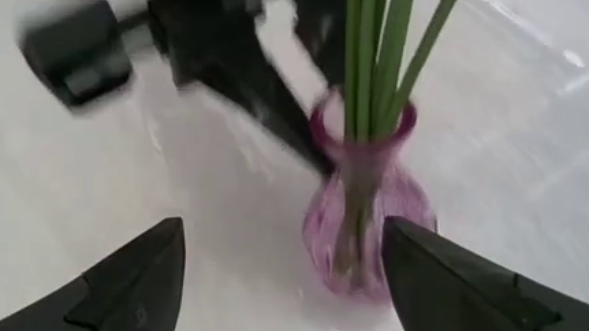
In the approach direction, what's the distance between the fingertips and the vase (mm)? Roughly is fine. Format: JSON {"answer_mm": 69}
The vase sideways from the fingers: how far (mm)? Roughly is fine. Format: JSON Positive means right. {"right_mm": 40}
